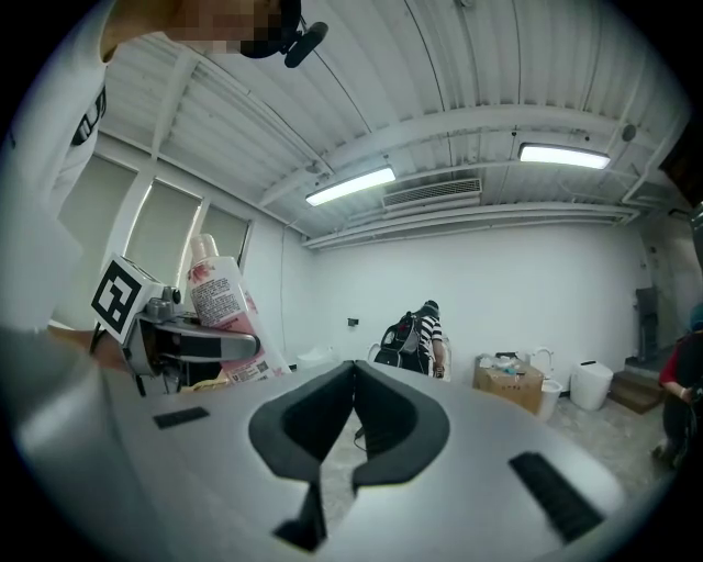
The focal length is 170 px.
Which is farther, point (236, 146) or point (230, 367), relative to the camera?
point (236, 146)

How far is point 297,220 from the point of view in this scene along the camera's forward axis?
291.1 centimetres

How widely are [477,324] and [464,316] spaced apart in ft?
0.73

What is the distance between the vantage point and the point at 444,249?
98.00 inches

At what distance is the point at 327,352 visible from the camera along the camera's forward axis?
2.76 m

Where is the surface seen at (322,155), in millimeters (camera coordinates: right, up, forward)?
(-389, 1537, 1722)

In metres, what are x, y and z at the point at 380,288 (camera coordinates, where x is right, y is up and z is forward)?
(0.472, -0.133, 2.932)

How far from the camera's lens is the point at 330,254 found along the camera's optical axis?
12.103 feet

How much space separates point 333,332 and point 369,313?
874 mm

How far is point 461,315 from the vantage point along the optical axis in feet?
7.10

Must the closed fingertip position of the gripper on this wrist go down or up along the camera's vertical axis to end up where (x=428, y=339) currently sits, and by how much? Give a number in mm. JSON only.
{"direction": "down", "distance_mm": 485}

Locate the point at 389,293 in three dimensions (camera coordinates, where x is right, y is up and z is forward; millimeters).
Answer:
(610, -224, 2827)

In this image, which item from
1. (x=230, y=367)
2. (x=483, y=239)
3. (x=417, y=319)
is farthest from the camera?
(x=483, y=239)

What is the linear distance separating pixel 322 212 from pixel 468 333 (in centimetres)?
316.4

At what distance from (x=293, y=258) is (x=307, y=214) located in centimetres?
94.4

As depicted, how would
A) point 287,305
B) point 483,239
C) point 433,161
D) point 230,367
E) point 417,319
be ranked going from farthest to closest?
1. point 287,305
2. point 483,239
3. point 433,161
4. point 417,319
5. point 230,367

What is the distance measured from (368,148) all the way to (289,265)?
8.360 feet

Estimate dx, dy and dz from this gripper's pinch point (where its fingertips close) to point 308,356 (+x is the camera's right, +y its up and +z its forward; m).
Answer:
(-0.800, -1.270, 2.589)

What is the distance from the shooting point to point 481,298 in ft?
6.78

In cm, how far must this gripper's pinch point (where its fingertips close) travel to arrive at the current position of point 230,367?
12.9

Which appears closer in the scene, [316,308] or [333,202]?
[333,202]

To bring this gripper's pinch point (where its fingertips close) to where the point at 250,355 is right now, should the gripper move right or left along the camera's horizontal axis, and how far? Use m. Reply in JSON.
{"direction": "left", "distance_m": 0.097}

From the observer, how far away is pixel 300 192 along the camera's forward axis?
240.9cm

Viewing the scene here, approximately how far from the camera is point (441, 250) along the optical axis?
2.51 metres

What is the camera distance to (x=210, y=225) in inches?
80.34

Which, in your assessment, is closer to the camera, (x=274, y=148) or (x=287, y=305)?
(x=274, y=148)

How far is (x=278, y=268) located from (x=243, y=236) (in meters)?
0.87
